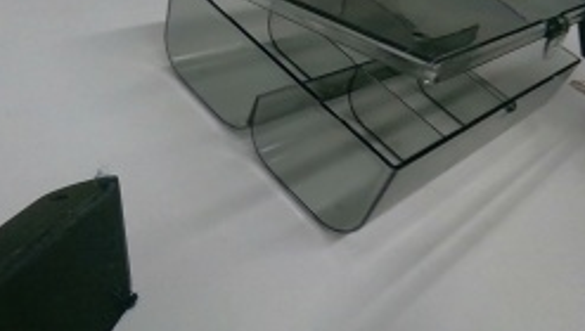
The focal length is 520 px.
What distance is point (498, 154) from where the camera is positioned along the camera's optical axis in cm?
26.3

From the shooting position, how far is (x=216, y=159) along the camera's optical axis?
0.204 meters

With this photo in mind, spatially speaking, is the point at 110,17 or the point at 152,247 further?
the point at 110,17

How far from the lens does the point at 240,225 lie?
0.185m

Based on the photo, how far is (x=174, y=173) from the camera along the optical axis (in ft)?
0.634

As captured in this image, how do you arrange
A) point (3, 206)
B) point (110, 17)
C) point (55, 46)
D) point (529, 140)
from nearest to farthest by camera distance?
point (3, 206) < point (55, 46) < point (110, 17) < point (529, 140)

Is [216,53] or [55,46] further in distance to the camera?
[55,46]

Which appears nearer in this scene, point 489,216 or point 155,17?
point 489,216

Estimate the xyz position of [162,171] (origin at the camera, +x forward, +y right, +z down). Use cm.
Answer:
(19.2, -4.7, 0.2)

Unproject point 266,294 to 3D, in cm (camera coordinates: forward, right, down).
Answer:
(16.9, -0.8, 4.2)

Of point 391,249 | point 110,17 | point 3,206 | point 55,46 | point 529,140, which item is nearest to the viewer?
point 3,206

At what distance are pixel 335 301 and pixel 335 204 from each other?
0.111ft

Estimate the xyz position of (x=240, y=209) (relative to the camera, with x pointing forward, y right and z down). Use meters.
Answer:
(0.190, -0.019, 0.016)

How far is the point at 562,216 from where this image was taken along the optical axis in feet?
0.797

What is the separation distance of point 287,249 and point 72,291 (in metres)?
0.112

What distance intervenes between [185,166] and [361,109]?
96 millimetres

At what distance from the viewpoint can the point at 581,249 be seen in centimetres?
22.9

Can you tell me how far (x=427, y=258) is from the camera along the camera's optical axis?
19.8 centimetres

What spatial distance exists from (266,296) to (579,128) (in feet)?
0.805

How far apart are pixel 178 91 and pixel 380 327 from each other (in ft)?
0.422

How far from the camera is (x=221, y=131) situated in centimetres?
21.5

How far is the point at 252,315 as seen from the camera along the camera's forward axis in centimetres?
16.2

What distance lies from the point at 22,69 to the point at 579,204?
0.263 meters
